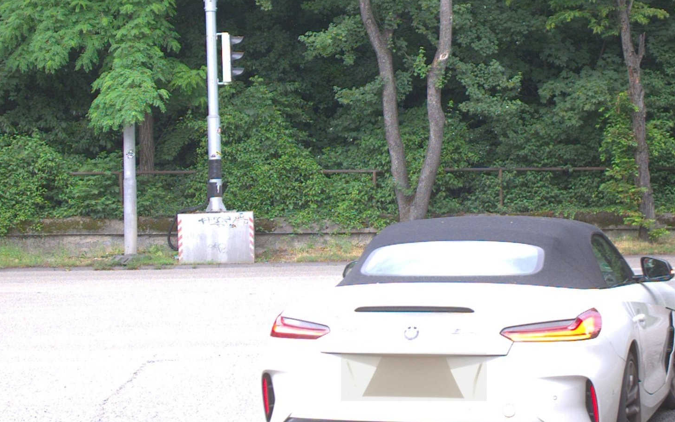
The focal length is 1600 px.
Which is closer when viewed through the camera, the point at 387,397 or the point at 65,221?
the point at 387,397

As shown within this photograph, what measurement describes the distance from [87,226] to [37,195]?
1185 mm

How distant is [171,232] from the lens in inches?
1232

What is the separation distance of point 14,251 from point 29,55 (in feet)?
13.1

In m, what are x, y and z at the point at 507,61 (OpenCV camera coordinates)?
(3.43, -3.01, 32.43)

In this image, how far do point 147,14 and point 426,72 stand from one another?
5.59m

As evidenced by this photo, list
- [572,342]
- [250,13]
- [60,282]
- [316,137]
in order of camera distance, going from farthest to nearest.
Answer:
[250,13] → [316,137] → [60,282] → [572,342]

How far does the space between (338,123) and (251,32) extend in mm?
2746

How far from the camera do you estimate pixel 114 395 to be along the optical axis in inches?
455

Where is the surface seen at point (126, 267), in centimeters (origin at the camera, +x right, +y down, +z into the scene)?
(-390, 103, 2941)

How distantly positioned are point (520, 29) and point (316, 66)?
4631 mm

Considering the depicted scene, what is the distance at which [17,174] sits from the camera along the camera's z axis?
103ft

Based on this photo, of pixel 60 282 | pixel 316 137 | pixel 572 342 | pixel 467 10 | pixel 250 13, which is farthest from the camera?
pixel 250 13

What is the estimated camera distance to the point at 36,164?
31481 millimetres

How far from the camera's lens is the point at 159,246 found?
3123 cm

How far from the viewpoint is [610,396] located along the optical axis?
7.32 m

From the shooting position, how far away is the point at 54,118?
33813 millimetres

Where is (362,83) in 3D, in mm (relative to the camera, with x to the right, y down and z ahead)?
(544, -2753, 34757)

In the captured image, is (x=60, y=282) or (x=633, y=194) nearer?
(x=60, y=282)

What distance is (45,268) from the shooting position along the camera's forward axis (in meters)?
29.4

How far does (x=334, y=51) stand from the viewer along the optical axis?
30296 millimetres

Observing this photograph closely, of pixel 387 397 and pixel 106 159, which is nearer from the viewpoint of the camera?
pixel 387 397

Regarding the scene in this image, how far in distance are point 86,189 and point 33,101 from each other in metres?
2.51
